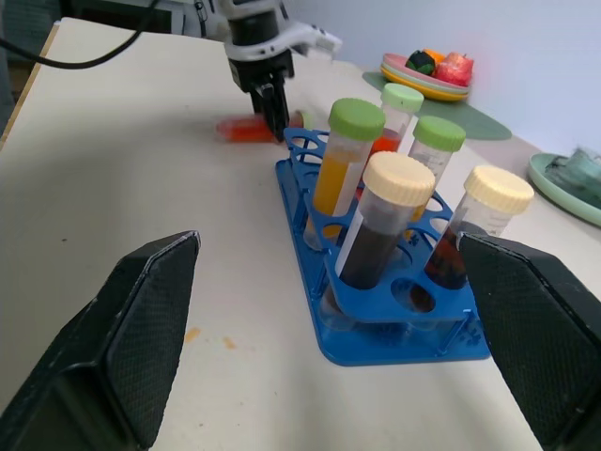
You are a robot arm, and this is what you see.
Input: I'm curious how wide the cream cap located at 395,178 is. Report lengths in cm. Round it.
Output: 3 cm.
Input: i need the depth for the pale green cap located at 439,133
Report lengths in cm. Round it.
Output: 24 cm.
